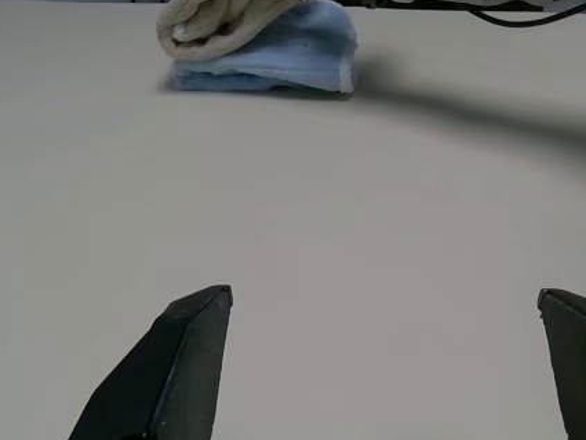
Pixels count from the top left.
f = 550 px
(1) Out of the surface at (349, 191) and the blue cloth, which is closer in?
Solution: Measured from the camera, the closer of the surface at (349, 191) and the blue cloth is the surface at (349, 191).
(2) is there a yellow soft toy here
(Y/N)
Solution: N
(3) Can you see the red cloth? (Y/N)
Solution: N
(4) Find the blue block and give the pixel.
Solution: I can't tell, because I don't see any blue block.
